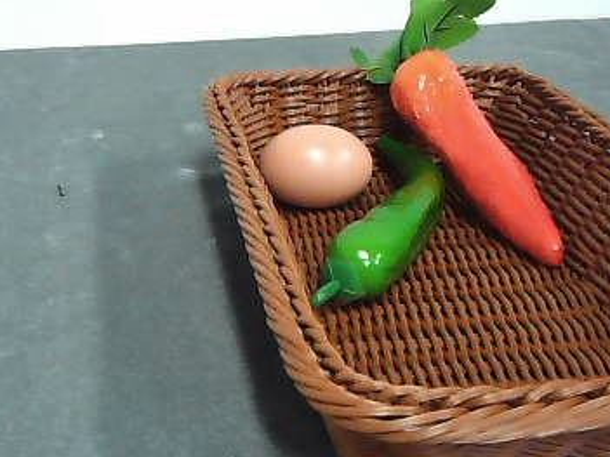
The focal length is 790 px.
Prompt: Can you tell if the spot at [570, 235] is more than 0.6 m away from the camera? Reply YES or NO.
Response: NO.

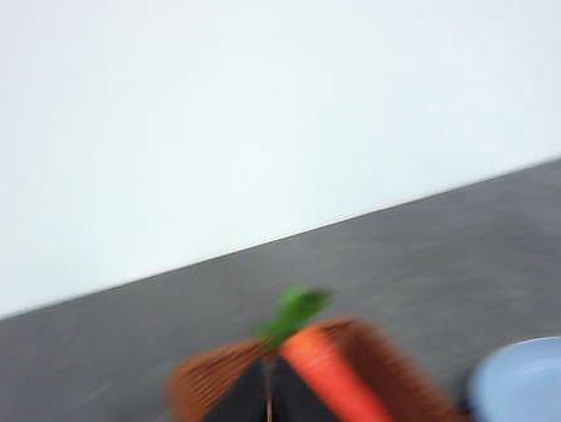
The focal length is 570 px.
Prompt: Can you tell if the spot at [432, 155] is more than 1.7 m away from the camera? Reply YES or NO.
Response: NO.

